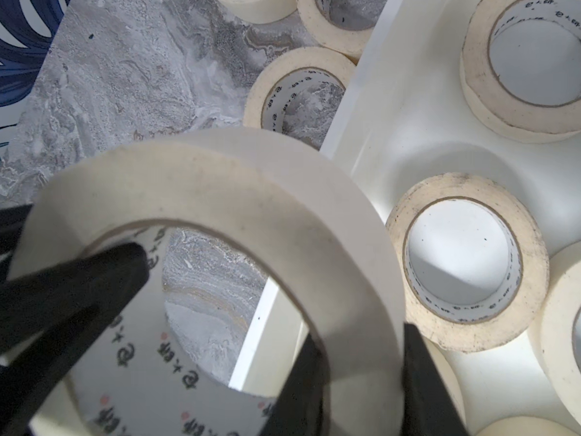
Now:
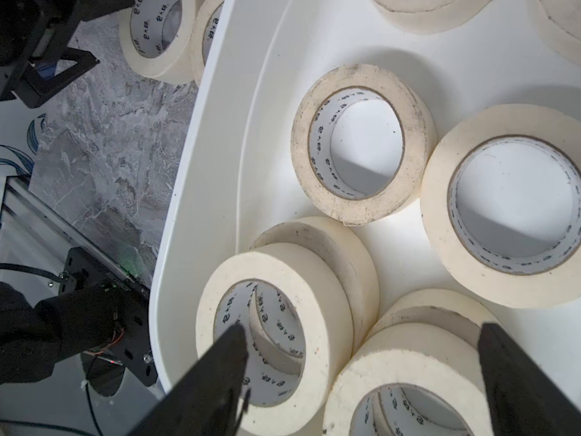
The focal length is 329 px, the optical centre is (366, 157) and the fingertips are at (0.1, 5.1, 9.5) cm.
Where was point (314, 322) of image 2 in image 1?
out of view
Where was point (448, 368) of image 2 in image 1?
out of view
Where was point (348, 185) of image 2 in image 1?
[431, 293]
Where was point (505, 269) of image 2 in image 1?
out of view
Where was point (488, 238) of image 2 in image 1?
out of view
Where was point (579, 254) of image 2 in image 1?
out of view
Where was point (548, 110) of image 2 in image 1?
out of view
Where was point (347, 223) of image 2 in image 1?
[447, 347]
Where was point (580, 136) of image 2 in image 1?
out of view
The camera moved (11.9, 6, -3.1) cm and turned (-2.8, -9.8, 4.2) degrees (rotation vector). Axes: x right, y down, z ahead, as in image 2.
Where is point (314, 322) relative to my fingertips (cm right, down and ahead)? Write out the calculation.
In image 1: out of view, so can't triangulate
Estimated depth ~ 21.4 cm
Right of the camera ~ -3.4 cm
Down from the camera ~ 10.0 cm
From the fingertips = (right, down, depth) - fingertips = (-3.4, 10.0, 21.4) - (0.1, 5.1, 9.5) = (-3.5, 4.9, 11.9) cm
Between the fingers? no
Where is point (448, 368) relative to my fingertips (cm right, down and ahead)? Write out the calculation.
In image 1: out of view, so can't triangulate
Estimated depth ~ 18.2 cm
Right of the camera ~ 4.6 cm
Down from the camera ~ 10.9 cm
From the fingertips = (right, down, depth) - fingertips = (4.6, 10.9, 18.2) - (0.1, 5.1, 9.5) = (4.5, 5.8, 8.7) cm
Between the fingers? no
